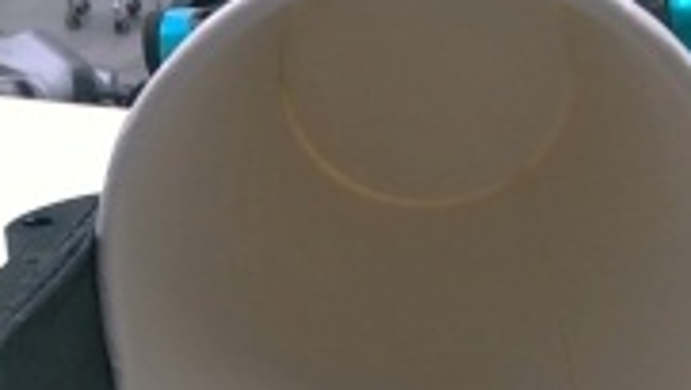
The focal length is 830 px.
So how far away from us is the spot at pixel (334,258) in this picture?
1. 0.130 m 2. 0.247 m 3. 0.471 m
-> 1
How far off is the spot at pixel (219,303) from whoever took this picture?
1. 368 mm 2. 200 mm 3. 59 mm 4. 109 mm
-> 4
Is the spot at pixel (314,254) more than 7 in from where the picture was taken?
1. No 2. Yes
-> 1
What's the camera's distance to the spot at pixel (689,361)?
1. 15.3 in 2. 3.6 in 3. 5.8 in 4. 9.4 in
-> 2
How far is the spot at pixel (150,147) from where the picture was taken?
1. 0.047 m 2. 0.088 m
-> 2
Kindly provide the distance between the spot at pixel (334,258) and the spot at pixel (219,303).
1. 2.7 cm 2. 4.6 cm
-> 1
